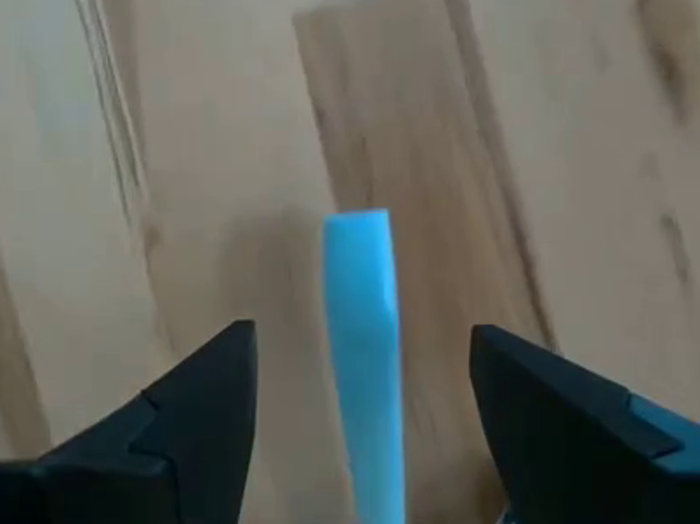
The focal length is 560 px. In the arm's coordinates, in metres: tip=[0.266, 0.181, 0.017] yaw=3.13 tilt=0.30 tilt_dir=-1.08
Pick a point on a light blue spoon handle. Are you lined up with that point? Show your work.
Light blue spoon handle: at (362, 285)
Where the gripper would land: (381, 334)
Gap right in the image ≈ -0.004 m
Gap up in the image ≈ 0.010 m
Image right, in the arm's axes = (cos(yaw), sin(yaw)) = (cos(3.13), sin(3.13)) = (-1.000, 0.012)
Image up, in the arm's axes = (-sin(yaw), cos(yaw)) = (-0.012, -1.000)
Move = gap right × image right + gap up × image up = -0.004 × (-1.000, 0.012) + 0.010 × (-0.012, -1.000) = (0.004, -0.010) m
Goal = tip + move = (0.266, 0.181) + (0.004, -0.010) = (0.270, 0.171) m
Distance to move = √(0.004² + (-0.010)²) = 0.011 m
Lined up (within 0.02 m)? 0.011 < 0.02, so yes
